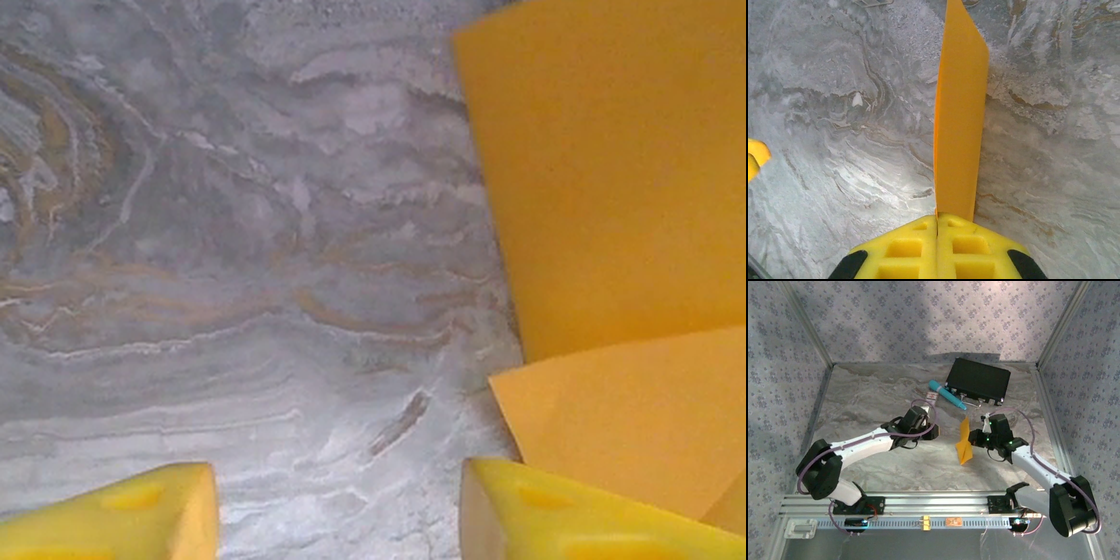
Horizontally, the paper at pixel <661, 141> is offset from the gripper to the right.
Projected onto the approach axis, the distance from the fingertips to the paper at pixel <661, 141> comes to 0.12m.
